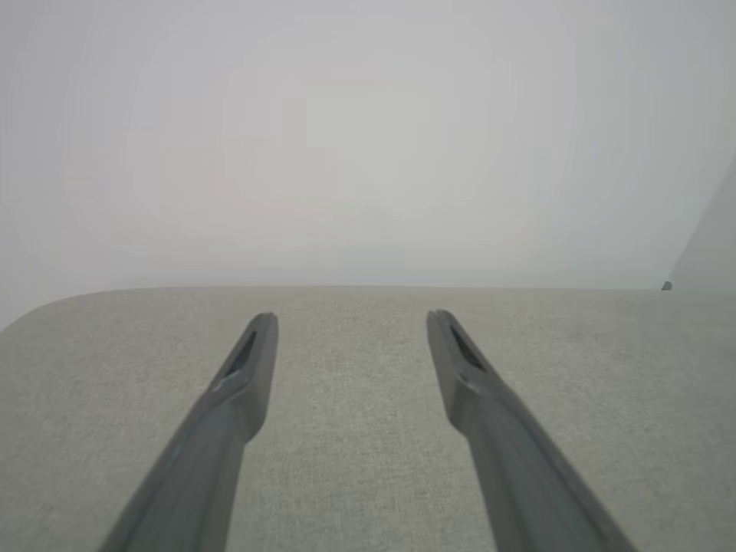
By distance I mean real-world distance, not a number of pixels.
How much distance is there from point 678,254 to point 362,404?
0.728 metres

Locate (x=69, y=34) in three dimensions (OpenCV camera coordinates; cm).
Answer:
(-30.1, -24.4, 34.3)

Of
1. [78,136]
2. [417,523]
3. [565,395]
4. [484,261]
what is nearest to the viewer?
[417,523]

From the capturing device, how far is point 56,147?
0.402m

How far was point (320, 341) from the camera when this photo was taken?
323 millimetres

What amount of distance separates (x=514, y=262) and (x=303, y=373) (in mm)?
452

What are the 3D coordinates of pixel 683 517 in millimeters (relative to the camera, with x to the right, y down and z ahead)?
(182, 139, 215)

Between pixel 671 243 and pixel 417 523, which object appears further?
pixel 671 243

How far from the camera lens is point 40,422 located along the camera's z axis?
0.789ft

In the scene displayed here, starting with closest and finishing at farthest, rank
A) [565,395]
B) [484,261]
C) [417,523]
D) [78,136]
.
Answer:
1. [417,523]
2. [565,395]
3. [78,136]
4. [484,261]

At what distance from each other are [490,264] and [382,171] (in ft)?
0.805

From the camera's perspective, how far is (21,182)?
411 mm

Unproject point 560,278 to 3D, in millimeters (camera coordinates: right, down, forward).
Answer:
(332, 4, 662)

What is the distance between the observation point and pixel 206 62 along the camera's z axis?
390 mm

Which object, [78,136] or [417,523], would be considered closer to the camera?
[417,523]

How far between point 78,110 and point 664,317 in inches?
26.11

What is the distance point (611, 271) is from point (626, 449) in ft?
1.702

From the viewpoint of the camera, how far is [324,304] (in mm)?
370

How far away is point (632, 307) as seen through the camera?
1.309ft

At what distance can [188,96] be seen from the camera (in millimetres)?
409

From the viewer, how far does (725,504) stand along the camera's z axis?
22.3 cm

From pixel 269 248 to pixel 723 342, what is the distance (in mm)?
527

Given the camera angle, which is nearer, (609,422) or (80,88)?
(609,422)
